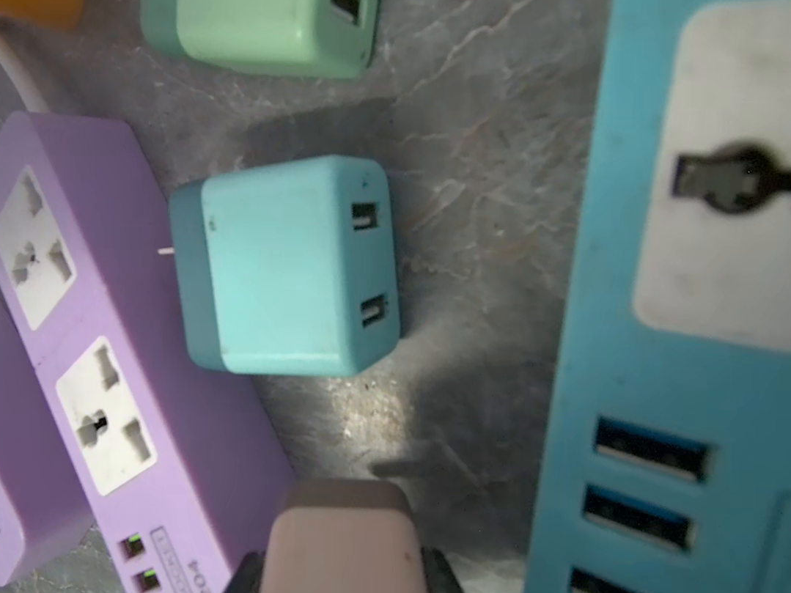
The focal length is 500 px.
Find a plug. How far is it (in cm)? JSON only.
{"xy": [284, 239], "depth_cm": 9.6}
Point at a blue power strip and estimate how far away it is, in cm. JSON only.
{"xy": [783, 569], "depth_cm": 5.7}
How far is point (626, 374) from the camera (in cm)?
6.3
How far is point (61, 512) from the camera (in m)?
0.188
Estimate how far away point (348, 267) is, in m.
0.094
